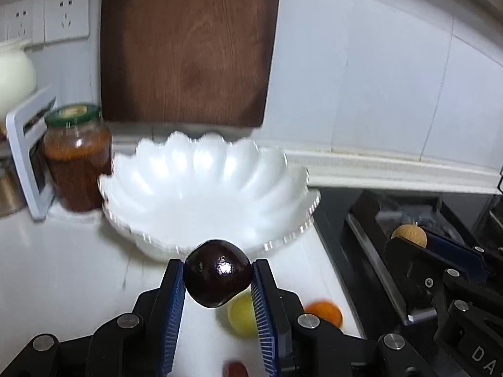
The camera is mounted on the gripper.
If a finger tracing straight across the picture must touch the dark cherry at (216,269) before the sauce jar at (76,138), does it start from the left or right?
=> Right.
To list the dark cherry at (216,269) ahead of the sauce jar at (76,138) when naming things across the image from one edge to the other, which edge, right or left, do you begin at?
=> Right.
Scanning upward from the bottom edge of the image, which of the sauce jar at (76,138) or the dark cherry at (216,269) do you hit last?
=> The sauce jar.
